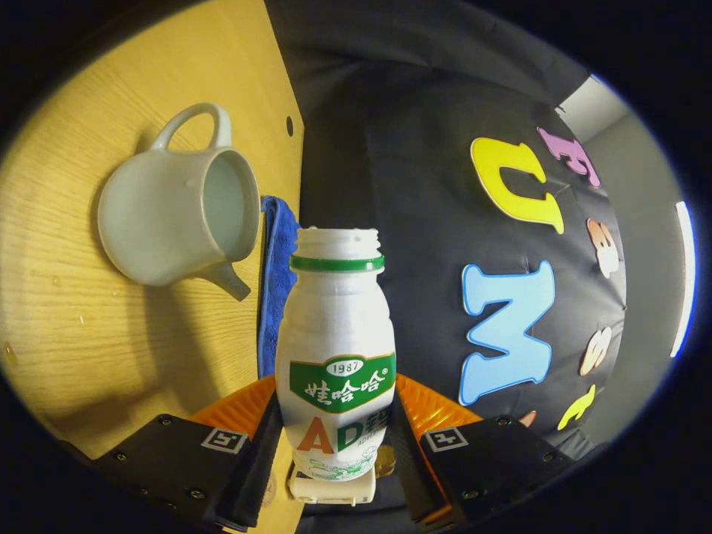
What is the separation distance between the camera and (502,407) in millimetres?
412

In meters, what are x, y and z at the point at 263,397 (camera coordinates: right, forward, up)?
(-0.044, 0.096, -0.073)

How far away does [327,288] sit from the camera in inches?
3.29

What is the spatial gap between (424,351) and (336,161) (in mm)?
503

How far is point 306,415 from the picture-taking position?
8.4 cm

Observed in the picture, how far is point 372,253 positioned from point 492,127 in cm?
73.2

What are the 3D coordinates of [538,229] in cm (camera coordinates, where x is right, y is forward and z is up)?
(45.7, 46.3, 10.6)

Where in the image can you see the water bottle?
[336,349]

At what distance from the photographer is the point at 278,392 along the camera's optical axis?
0.303ft

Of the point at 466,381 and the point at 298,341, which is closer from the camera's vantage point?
the point at 298,341

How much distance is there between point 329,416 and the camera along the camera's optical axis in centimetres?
8.1

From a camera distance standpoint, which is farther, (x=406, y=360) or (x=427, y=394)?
(x=406, y=360)

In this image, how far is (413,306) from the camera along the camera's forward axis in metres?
0.45

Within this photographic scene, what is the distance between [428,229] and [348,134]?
1.076 feet

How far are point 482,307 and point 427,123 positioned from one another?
20.48 inches

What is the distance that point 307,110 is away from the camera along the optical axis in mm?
467

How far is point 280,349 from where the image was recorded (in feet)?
0.29
